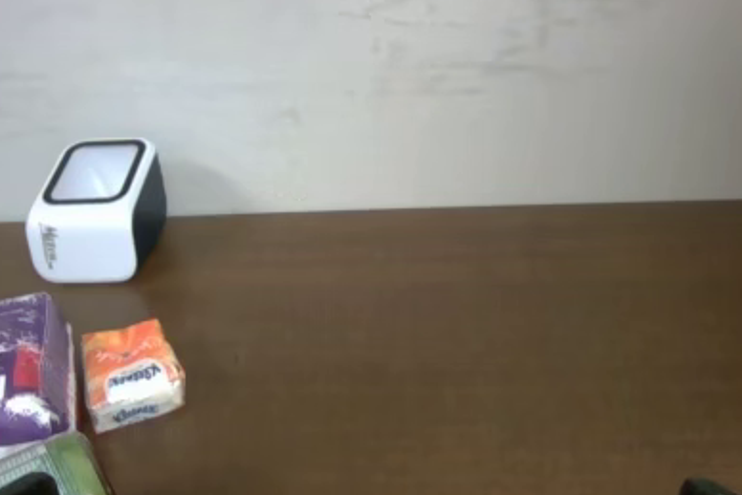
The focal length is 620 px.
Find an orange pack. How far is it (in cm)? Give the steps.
Pixel: (132, 369)
Endpoints: (87, 385), (177, 359)
Size in the image = sqrt((177 - 87)^2 + (385 - 359)^2) = 94 px
Physical size ≈ 5.2 cm
Distance from the camera = focal length * physical size / size in the image = 620 * 5.2 / 94 = 34.3 cm
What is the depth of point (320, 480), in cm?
32.3
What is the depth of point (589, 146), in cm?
59.6
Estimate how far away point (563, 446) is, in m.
0.34
